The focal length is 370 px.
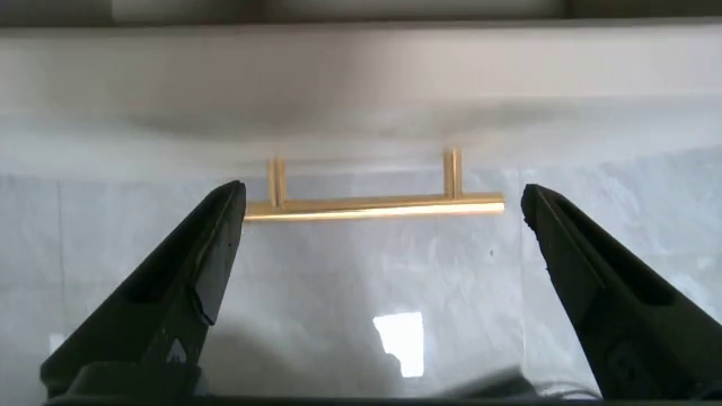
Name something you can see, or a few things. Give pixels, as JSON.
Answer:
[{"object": "gold bar handle", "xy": [371, 206]}]

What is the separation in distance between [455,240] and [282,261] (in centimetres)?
28.2

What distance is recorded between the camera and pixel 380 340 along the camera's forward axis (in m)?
0.604

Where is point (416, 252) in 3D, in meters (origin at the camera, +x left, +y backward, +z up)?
(-0.093, -0.606, -0.081)

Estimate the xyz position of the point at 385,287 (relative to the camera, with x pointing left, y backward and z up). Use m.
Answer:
(-0.041, -0.603, -0.138)

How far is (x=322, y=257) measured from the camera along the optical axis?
595 millimetres

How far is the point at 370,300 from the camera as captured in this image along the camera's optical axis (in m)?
0.602

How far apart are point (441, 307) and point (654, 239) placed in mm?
403

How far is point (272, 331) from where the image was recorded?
59.6 centimetres

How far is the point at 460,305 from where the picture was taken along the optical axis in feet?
2.011

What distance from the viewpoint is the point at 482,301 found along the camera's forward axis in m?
0.615

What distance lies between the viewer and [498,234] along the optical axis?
24.15 inches

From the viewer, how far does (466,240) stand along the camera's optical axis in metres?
0.611
